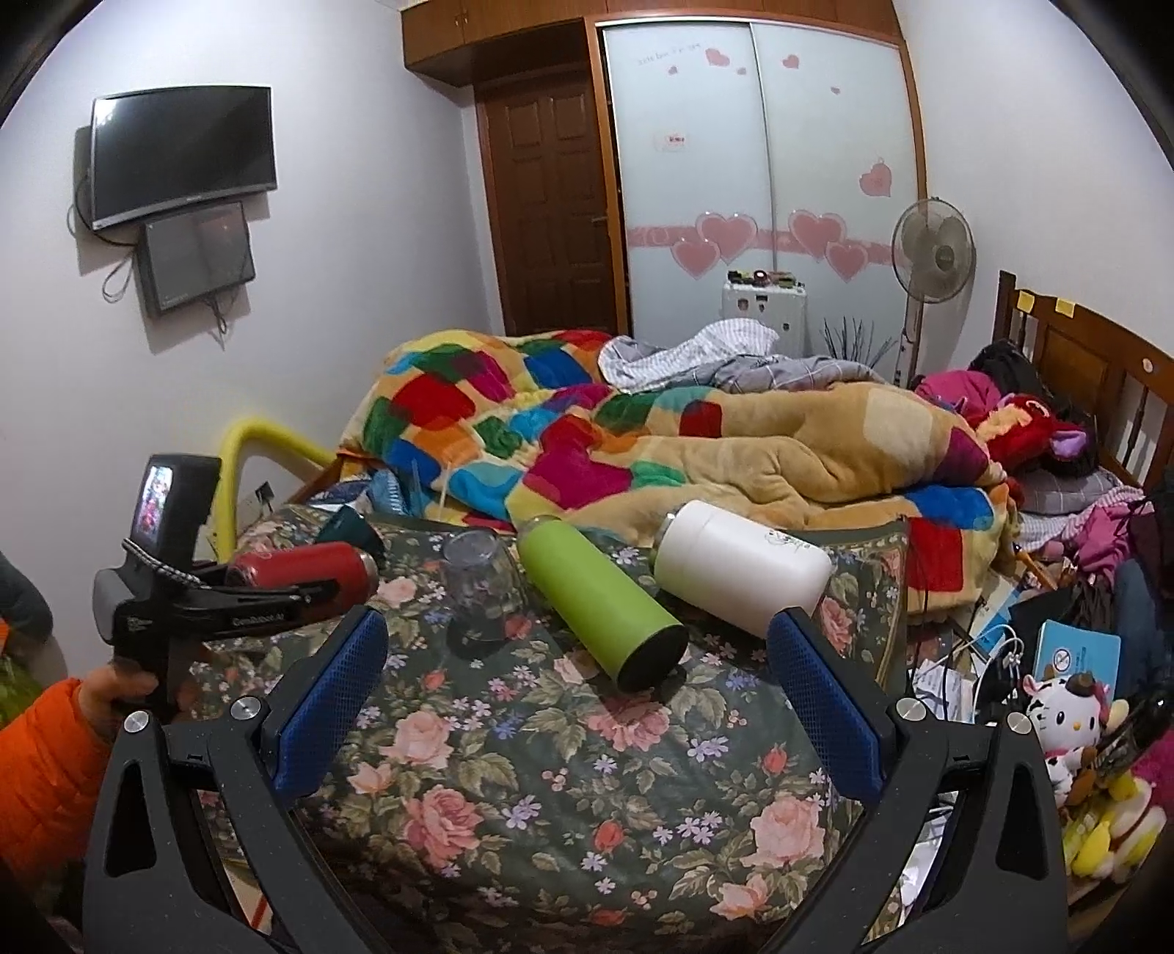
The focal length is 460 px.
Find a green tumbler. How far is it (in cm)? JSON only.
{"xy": [633, 637], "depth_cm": 29.4}
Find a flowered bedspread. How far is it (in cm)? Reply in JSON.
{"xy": [507, 803], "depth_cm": 25.4}
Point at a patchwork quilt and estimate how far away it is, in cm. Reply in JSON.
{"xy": [511, 428], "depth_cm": 93.1}
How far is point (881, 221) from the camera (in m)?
1.476
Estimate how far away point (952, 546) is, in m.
0.464
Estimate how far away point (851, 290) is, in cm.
170.4
